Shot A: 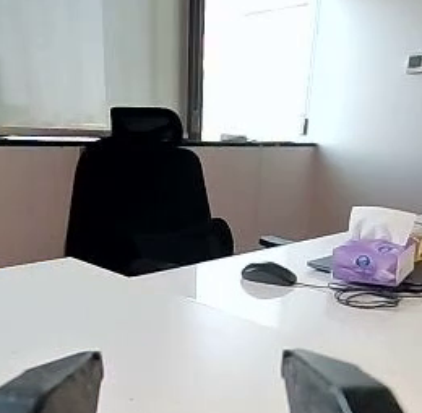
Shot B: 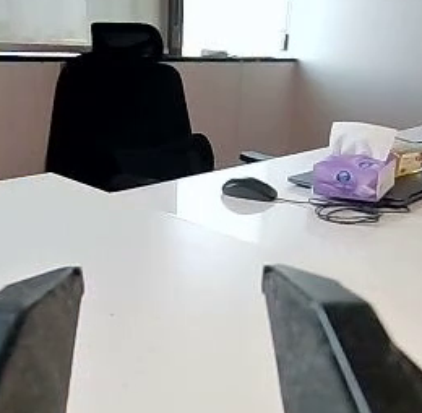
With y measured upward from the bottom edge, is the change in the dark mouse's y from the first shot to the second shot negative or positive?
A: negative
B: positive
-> B
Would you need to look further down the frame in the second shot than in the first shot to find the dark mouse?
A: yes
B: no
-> B
